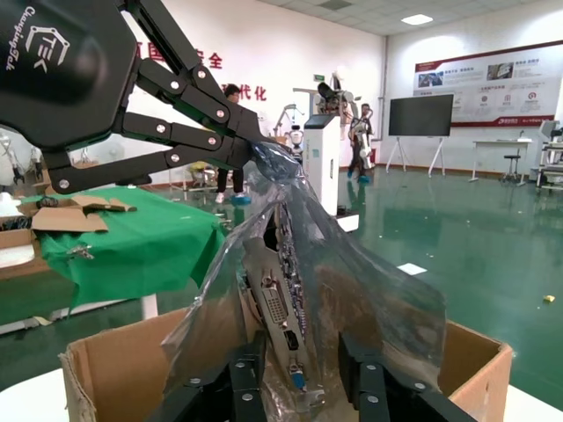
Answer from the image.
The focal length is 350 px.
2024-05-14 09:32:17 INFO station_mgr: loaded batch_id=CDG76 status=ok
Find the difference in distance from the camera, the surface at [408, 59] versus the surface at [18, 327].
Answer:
4.83 metres more distance.
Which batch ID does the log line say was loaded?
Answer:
CDG76
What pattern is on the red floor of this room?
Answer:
The floor is not red; it is a plain, shiny green.
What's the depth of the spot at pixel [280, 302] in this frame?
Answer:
I'd estimate 0.15 metres.
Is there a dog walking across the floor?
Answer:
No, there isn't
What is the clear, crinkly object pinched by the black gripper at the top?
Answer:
A plastic bag
